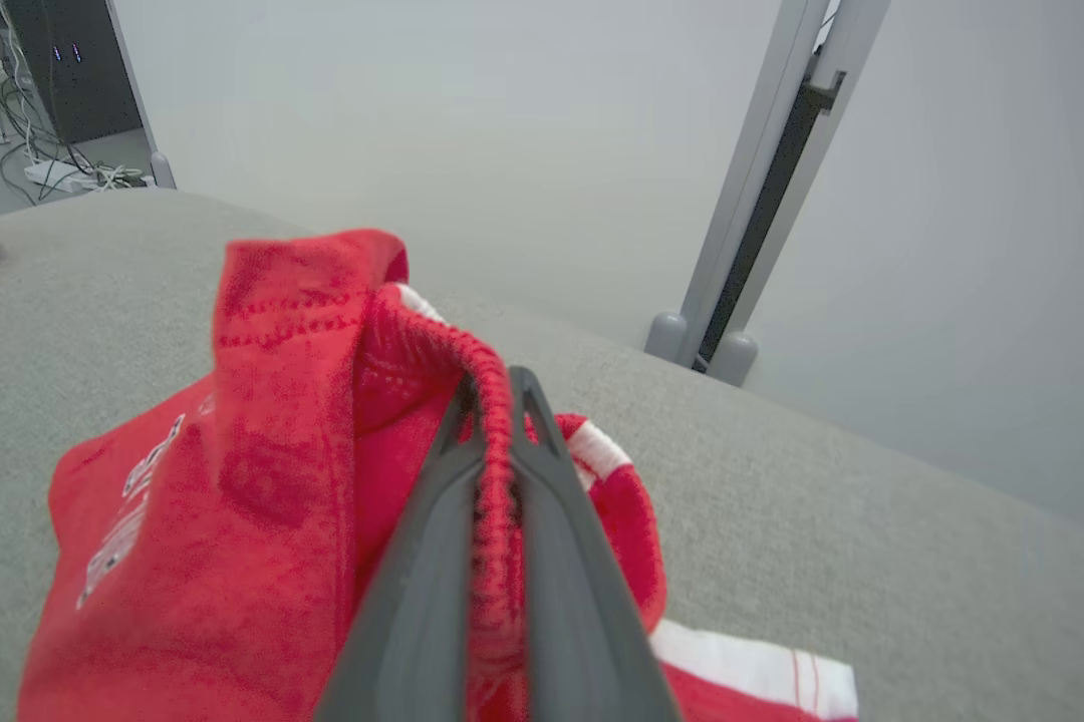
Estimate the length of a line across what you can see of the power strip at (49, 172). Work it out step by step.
True size ≈ 20.3 cm
Edges: (27, 167), (89, 183)
Apparent size = √((89 - 27)² + (183 - 167)²) = 64 px
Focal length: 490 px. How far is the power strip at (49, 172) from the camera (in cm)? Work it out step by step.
Depth = focal length × true size / apparent size = 490 × 20.3 / 64 = 155.4 cm
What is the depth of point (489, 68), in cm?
53.0
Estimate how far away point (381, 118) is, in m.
0.63
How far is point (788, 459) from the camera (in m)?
0.24
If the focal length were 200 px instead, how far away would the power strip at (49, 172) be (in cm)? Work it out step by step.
Depth = focal length × true size / apparent size = 200 × 20.3 / 64 = 63.4 cm
